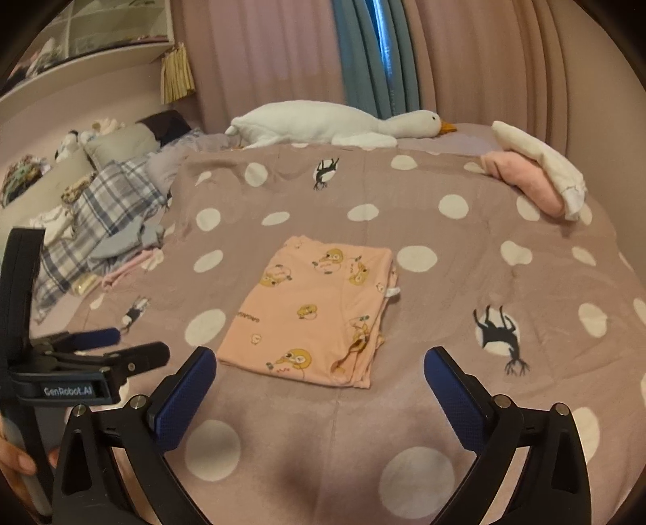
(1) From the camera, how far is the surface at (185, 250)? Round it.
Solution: Looks like 0.52 metres.
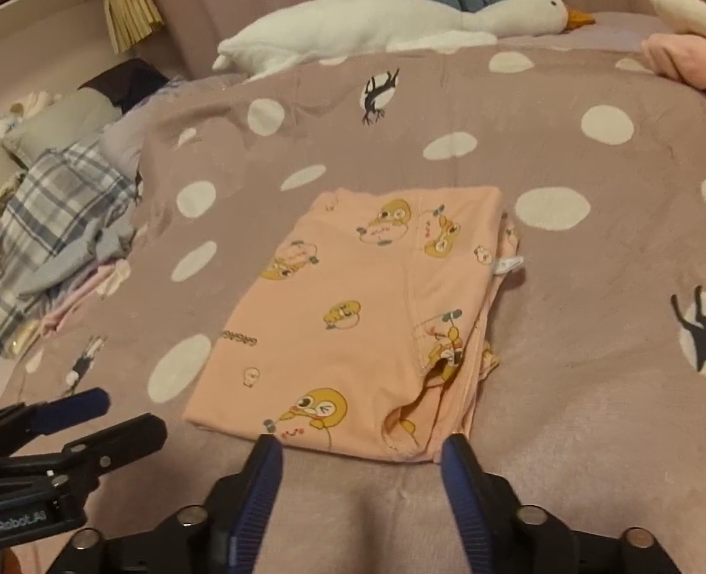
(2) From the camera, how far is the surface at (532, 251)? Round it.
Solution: Looks like 0.25 metres.
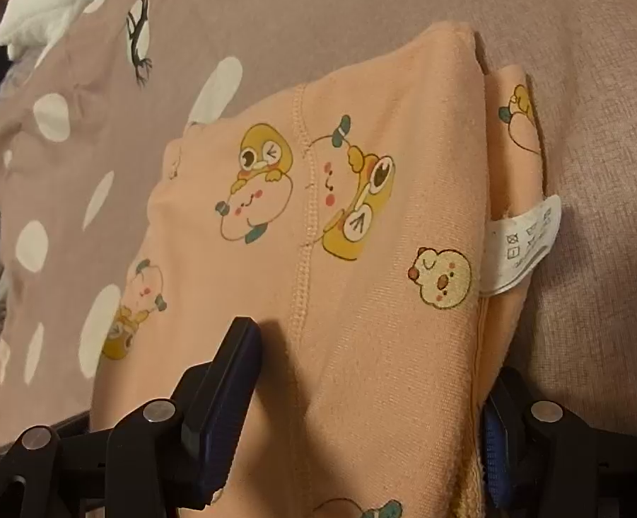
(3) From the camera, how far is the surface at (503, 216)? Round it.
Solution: Looks like 0.10 metres.
